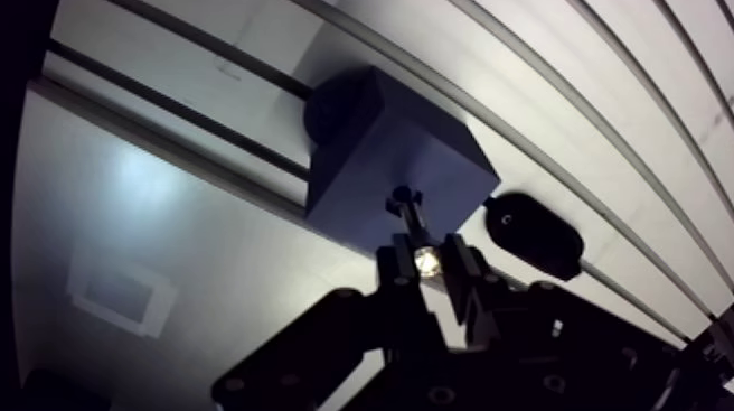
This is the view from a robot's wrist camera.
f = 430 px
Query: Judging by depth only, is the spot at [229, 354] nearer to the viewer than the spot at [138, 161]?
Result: no
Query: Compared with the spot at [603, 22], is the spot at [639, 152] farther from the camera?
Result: yes
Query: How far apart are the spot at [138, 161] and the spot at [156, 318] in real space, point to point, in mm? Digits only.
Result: 162
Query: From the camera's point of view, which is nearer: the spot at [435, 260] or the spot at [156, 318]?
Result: spot at [435, 260]
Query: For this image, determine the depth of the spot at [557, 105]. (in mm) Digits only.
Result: 267
